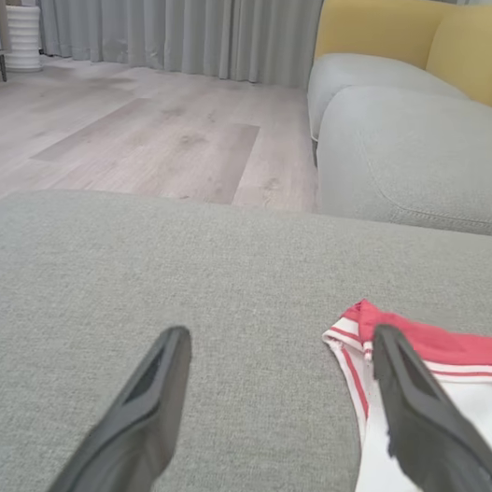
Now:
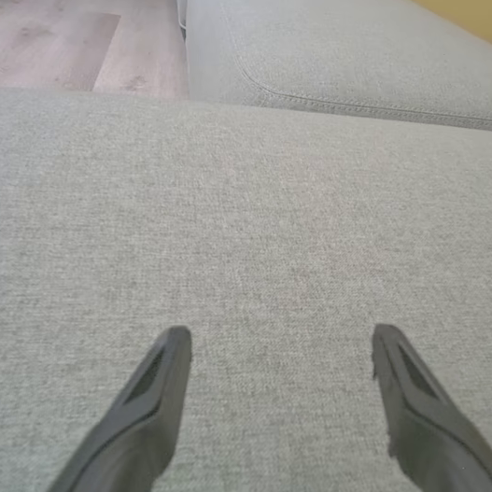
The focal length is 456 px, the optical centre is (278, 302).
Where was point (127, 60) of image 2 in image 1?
[265, 164]
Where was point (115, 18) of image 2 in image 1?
[255, 128]
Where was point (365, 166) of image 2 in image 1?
[482, 276]
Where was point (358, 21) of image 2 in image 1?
[475, 149]
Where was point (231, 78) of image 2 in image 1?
[368, 195]
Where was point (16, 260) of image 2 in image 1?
[278, 318]
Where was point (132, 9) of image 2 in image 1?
[269, 121]
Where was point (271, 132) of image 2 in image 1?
[413, 247]
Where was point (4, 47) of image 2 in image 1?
[169, 150]
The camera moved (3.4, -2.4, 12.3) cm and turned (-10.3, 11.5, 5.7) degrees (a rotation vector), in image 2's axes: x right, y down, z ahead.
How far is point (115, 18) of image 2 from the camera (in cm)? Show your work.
In image 1: (255, 128)
Lens distortion: too large to triangulate
Depth ≈ 189.3 cm
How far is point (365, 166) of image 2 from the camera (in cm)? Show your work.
In image 1: (482, 276)
Lens distortion: small
With the camera's turn undone = (482, 276) rotated by (10.3, -11.5, -5.7) degrees = (377, 181)
Disparity in y = 181 − 166 = 15 px
Pixels from centre = 181 − 302 = -121 px
Depth = (focal length × move down − pixels from centre × move ahead) ÷ disparity = (456 × (-2.4) − (-121) × 12.3) ÷ 15 = (-1094.4 − (-1488.3)) ÷ 15 = 393.9 ÷ 15 = 26.3 cm
